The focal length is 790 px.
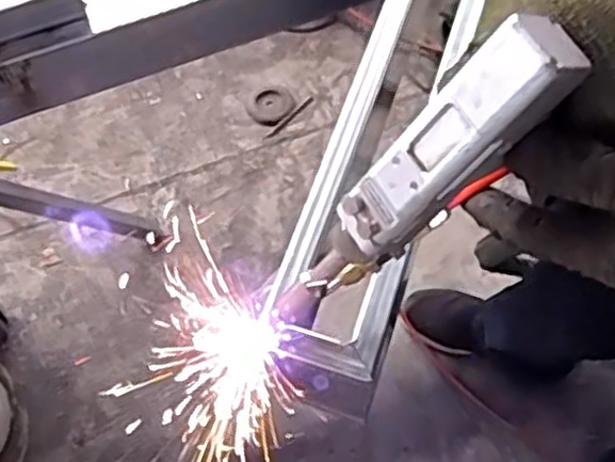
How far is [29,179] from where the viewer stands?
1.526 meters

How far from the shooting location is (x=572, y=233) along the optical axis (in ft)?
1.304

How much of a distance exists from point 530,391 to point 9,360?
88.9 centimetres

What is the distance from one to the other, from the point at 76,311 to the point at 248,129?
1.614ft

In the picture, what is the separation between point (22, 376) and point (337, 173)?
3.231 ft

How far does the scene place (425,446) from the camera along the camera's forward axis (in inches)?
50.15

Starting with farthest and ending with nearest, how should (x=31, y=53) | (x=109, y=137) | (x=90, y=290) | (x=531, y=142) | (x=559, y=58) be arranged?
(x=109, y=137) > (x=90, y=290) > (x=31, y=53) > (x=531, y=142) > (x=559, y=58)

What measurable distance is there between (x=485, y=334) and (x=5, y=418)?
799mm

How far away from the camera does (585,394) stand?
4.310 ft

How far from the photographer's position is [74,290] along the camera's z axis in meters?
1.419

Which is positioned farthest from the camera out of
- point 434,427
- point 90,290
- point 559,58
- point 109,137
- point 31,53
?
point 109,137

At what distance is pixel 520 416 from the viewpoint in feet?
4.244

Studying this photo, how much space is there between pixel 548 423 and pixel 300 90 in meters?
0.818

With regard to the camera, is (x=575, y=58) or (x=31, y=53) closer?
(x=575, y=58)

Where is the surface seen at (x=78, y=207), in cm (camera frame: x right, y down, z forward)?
(-37.9, -3.9, 130.7)

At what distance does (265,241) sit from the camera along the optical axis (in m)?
1.455

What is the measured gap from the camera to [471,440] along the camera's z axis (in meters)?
1.274

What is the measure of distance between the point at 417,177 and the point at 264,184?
116.9 cm

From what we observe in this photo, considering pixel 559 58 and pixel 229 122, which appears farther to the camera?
pixel 229 122

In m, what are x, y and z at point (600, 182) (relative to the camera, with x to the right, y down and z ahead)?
(0.130, -0.021, 0.350)

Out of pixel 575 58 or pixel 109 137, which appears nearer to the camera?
pixel 575 58

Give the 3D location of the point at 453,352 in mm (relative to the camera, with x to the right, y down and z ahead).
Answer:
(255, 212, 1375)

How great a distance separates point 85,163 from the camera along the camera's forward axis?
1.550m
